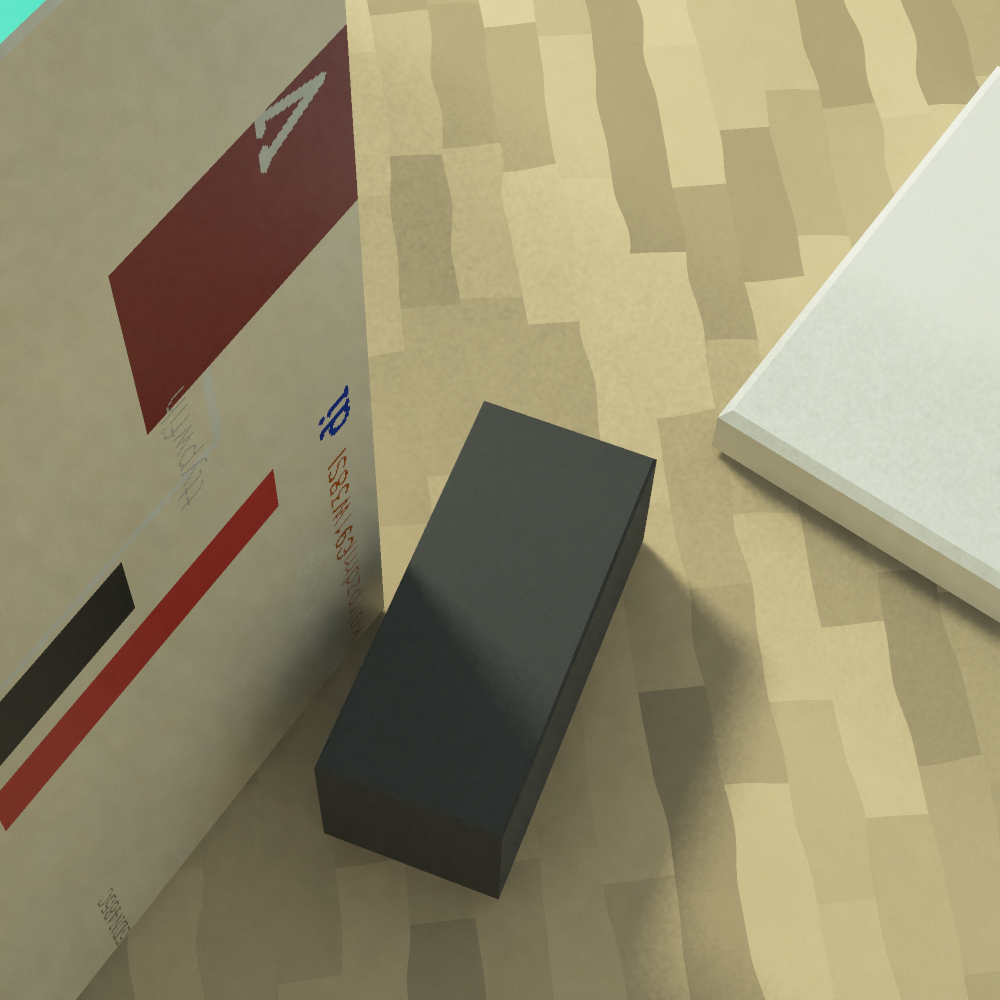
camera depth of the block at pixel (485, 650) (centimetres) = 37
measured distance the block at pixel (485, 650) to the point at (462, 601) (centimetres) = 1
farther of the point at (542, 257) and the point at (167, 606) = point at (542, 257)
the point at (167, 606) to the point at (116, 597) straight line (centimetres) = 2
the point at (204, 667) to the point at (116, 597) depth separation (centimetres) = 4
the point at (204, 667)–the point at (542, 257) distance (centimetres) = 15
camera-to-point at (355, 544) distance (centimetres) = 37
